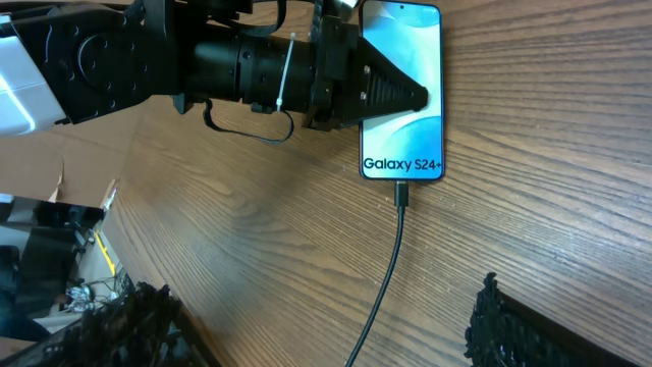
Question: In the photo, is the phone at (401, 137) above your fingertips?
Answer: Yes.

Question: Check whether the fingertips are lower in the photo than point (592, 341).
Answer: No.

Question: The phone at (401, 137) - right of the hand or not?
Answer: Yes.

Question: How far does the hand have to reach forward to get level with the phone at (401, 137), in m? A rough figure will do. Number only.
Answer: 0.21

